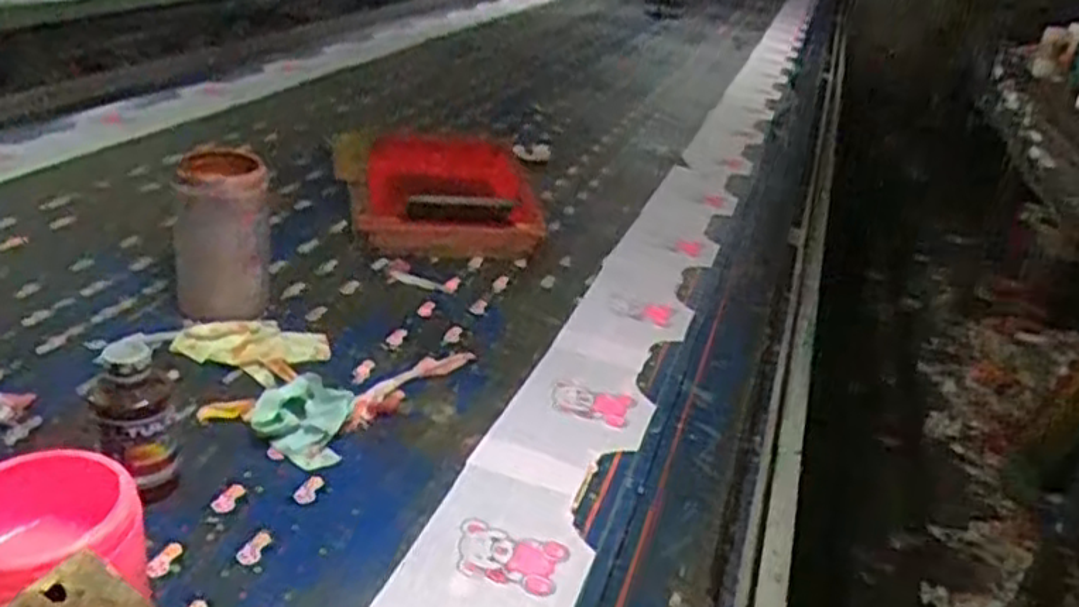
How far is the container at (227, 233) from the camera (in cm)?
97.4
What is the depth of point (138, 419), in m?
0.669
